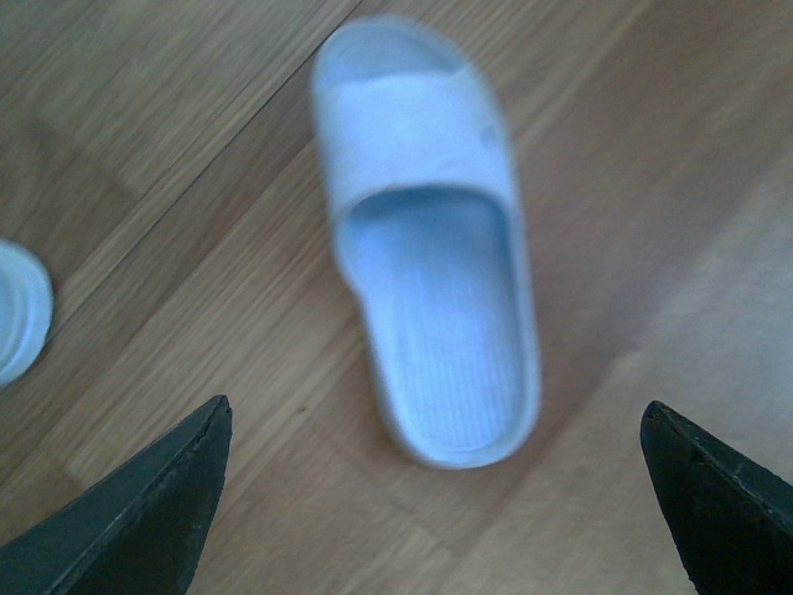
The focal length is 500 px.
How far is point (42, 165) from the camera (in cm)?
27.8
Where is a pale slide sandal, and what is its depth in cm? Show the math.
Location: (425, 210)
Edges: (334, 255), (523, 227)
Size in pixels = √((523 − 334)² + (255 − 227)²) = 191 px
Real size ≈ 9.5 cm
Depth = focal length × real size ÷ size in pixels = 500 × 9.5 ÷ 191 = 24.9 cm
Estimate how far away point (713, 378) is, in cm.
26.0
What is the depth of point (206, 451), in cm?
8.5
